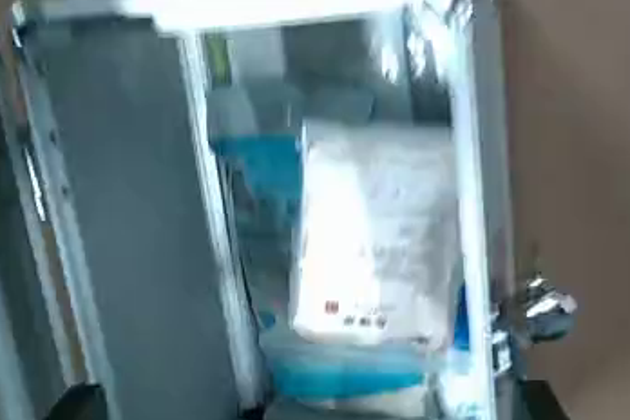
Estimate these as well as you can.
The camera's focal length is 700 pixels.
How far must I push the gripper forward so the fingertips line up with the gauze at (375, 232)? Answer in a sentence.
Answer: Counting only the direction the gripper points, the gauze at (375, 232) is ahead of the jaw tips by 137 millimetres.
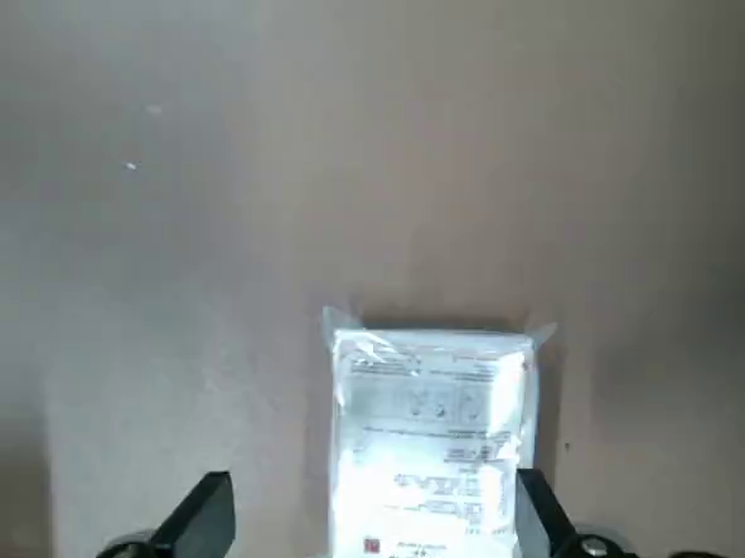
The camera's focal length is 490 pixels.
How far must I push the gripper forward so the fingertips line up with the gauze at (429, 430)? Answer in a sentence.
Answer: Counting only the direction the gripper points, the gauze at (429, 430) is ahead of the jaw tips by 23 millimetres.
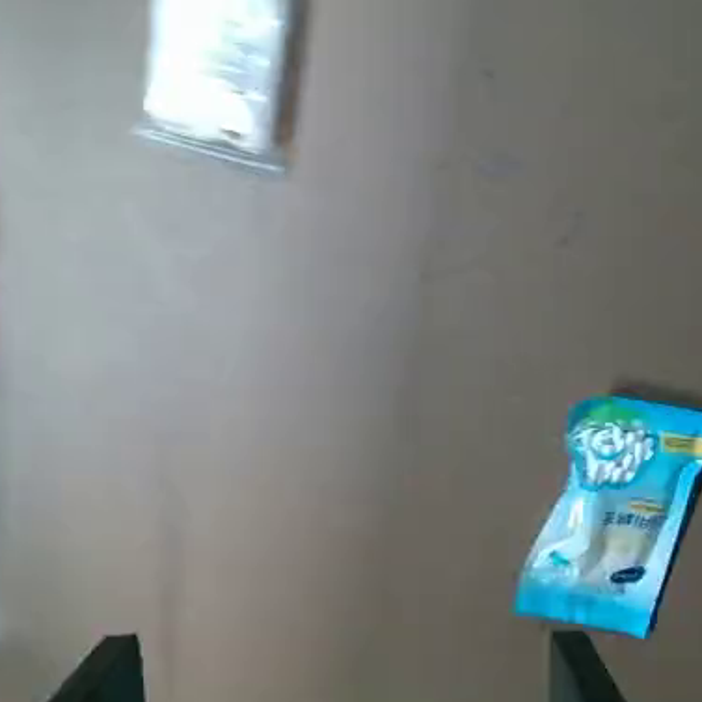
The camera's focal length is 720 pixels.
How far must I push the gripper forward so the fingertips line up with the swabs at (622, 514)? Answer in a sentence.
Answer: Counting only the direction the gripper points, the swabs at (622, 514) is ahead of the jaw tips by 297 millimetres.
